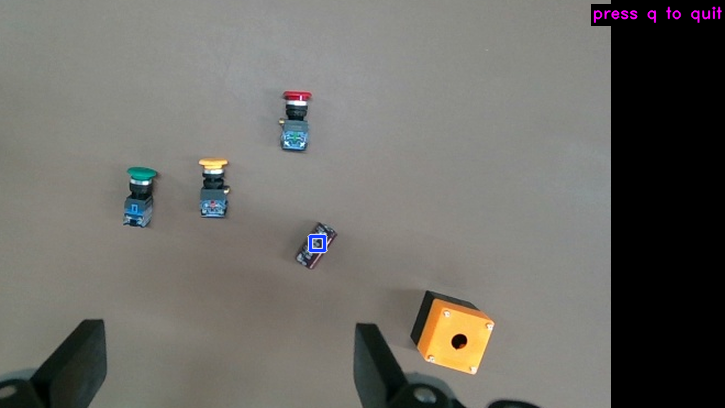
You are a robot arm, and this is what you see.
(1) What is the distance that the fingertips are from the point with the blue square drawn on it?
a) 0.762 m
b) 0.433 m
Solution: b) 0.433 m
